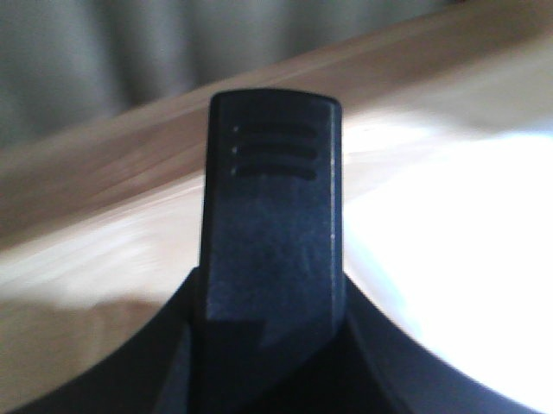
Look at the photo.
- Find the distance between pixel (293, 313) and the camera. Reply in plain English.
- Pixel (293, 313) is at a depth of 9.2 centimetres.
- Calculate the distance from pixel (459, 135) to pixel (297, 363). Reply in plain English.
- The 3D distance between pixel (459, 135) and pixel (297, 363) comes to 30.1 centimetres.
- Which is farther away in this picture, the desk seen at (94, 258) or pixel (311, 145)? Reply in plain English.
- Between pixel (311, 145) and the desk seen at (94, 258), the one that lies farther from the camera is the desk seen at (94, 258).
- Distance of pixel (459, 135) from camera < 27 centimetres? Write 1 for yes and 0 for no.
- 0
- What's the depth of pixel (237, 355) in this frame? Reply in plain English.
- The estimated depth of pixel (237, 355) from the camera is 8.8 centimetres.
